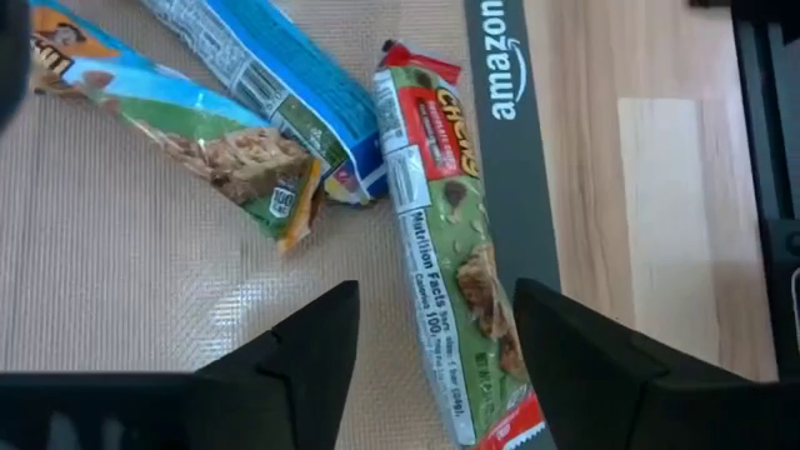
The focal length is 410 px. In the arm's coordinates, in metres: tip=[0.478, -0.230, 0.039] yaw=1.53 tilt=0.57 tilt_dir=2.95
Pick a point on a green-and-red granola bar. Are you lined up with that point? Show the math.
Green-and-red granola bar: pixel (440, 238)
Where the gripper would land: (433, 301)
Gap right in the picture ≈ 0.002 m
Gap up in the picture ≈ 0.019 m
Picture right, in the arm's axes = (cos(yaw), sin(yaw)) = (cos(1.53), sin(1.53)) = (0.041, 0.999)
Picture up, in the arm's axes = (-sin(yaw), cos(yaw)) = (-0.999, 0.041)
Move = gap right × picture right + gap up × picture up = 0.002 × (0.041, 0.999) + 0.019 × (-0.999, 0.041) = (-0.019, 0.003) m
Target = tip + move = (0.478, -0.230) + (-0.019, 0.003) = (0.459, -0.227) m
Length of the move = √((-0.019)² + 0.003²) = 0.019 m
Lined up (within 0.02 m)? 0.019 < 0.02, so yes
